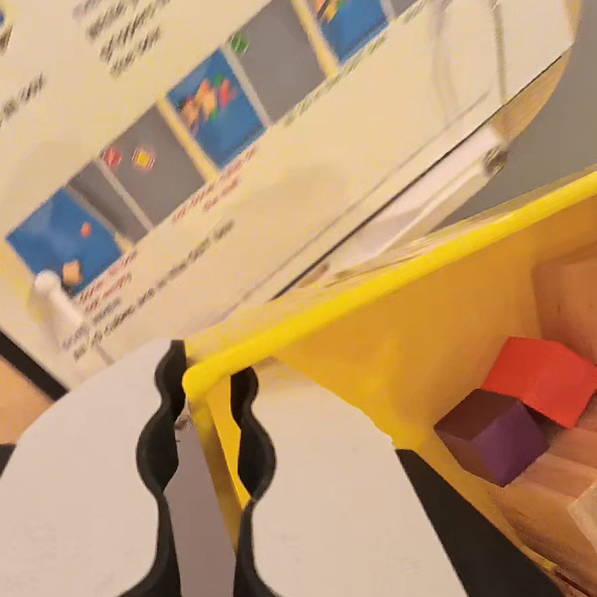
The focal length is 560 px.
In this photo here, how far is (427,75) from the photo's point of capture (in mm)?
280

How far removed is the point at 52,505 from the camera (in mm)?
74

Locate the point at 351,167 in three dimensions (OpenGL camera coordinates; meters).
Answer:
(0.021, 0.056, -0.277)

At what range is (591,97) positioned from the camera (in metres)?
0.495

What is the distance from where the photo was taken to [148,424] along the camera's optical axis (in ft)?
0.306

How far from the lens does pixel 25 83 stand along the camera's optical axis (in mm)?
204

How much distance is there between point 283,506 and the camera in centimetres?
7.9

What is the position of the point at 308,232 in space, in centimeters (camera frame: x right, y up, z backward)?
(0.2, 2.8, -27.8)

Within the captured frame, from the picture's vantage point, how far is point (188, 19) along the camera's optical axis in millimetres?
225

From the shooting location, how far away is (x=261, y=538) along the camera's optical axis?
7.3cm

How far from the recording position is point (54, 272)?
9.07 inches
